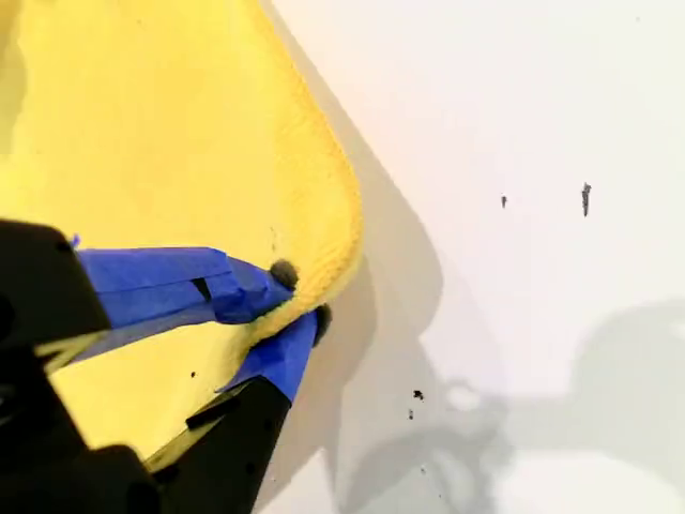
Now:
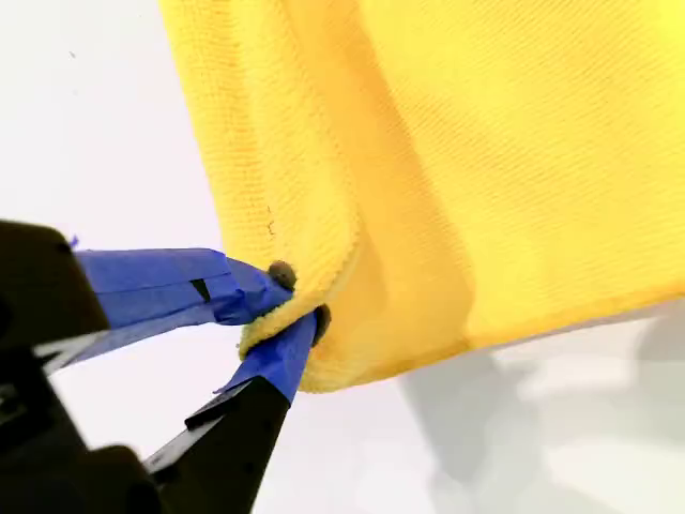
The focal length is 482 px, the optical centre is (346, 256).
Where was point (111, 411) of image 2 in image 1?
out of view
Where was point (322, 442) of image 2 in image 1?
out of view
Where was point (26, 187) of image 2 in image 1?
out of view
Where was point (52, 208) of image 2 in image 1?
out of view
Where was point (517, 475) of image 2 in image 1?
out of view
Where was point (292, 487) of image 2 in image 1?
out of view
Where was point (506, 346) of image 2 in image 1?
out of view
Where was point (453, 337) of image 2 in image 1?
out of view
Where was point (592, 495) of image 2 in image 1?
out of view
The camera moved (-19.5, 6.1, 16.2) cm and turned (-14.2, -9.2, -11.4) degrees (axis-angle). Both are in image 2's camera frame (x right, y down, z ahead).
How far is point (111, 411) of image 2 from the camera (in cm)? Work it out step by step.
Match in image 1: out of view, so can't triangulate
Depth by eye: about 33.0 cm
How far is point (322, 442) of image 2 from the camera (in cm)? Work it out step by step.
Match in image 1: out of view, so can't triangulate
Depth by eye: about 23.9 cm
